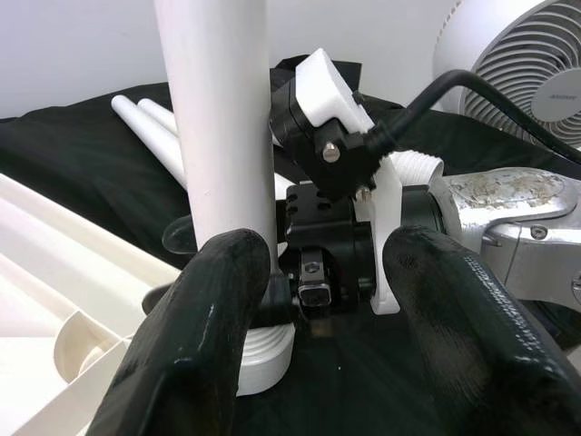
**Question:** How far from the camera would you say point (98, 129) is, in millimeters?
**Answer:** 420 mm

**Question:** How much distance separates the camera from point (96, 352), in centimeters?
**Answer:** 17.2 cm

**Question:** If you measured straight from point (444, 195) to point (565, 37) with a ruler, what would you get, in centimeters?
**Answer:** 37.1 cm

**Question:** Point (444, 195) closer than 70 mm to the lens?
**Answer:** No

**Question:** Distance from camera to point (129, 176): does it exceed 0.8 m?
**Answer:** No

